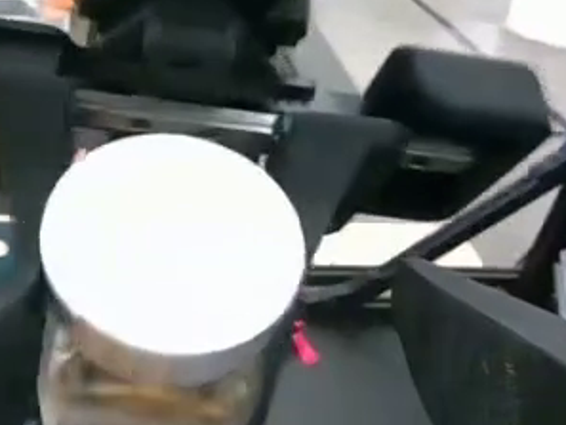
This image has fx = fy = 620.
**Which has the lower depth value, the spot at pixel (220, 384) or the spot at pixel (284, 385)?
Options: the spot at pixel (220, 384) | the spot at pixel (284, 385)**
the spot at pixel (220, 384)

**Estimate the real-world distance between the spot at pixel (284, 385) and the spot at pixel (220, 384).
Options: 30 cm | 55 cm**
55 cm

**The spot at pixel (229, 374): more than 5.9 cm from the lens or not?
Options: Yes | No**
Yes

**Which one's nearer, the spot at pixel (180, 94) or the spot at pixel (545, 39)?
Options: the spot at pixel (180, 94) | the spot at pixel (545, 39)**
the spot at pixel (180, 94)

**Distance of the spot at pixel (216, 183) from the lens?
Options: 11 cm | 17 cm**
11 cm

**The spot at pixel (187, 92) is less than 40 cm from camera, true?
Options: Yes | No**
Yes

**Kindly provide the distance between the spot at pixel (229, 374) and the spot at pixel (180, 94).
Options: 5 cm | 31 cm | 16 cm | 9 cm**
9 cm

